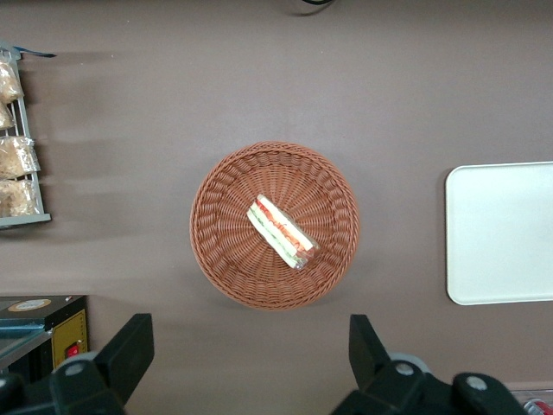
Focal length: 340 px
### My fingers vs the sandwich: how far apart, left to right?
1.8 centimeters to the right

